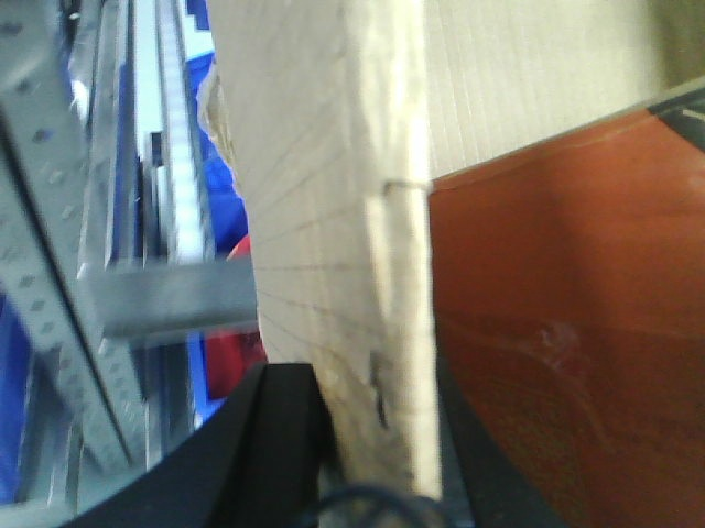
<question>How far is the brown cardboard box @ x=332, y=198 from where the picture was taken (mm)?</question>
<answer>85 mm</answer>
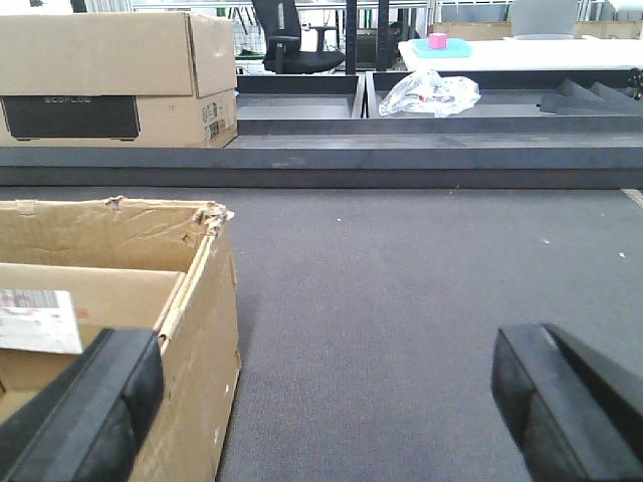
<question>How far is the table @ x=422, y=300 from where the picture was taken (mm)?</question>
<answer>611 mm</answer>
